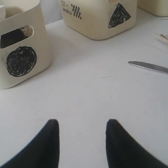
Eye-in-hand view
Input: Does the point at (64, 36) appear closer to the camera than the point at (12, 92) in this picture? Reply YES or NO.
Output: NO
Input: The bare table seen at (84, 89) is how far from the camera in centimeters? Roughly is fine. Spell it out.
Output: Forty centimetres
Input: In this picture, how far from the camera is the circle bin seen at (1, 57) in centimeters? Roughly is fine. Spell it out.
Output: Thirty-eight centimetres
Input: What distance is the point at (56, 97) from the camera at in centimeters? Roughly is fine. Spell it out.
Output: Thirty-nine centimetres
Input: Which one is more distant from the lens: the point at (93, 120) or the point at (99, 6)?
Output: The point at (99, 6)
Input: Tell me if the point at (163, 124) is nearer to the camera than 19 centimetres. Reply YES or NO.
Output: NO
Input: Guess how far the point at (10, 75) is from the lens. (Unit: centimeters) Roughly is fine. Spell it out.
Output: Forty-one centimetres
